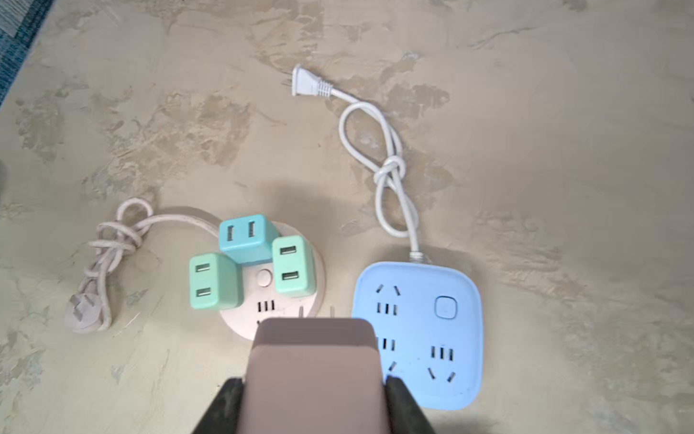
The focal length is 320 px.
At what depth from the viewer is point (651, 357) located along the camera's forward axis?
26.3cm

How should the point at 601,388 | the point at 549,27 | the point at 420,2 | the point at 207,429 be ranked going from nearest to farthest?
the point at 207,429 < the point at 601,388 < the point at 549,27 < the point at 420,2

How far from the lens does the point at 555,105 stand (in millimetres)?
324

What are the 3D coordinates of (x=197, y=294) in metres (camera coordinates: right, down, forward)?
(-0.118, 0.057, 0.241)

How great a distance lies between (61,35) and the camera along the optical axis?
0.458 metres

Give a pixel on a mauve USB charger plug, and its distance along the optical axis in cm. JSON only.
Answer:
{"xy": [313, 372], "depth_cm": 9.3}

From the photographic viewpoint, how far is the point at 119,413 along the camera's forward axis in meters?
0.295

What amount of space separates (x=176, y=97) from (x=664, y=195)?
19.64 inches

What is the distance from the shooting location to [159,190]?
1.172ft

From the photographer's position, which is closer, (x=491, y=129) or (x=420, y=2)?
(x=491, y=129)

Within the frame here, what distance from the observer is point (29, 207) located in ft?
1.239

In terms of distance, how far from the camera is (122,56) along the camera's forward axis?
0.426 m

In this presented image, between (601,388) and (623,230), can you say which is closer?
(601,388)

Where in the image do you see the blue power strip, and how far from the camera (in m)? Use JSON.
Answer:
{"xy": [419, 333], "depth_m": 0.255}

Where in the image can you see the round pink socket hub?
(252, 314)

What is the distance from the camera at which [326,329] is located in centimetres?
10.7

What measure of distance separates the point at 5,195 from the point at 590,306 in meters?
0.668

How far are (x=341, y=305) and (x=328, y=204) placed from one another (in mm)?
93

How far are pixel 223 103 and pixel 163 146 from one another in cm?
8.9

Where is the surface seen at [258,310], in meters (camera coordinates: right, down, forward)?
(-0.079, 0.077, 0.276)
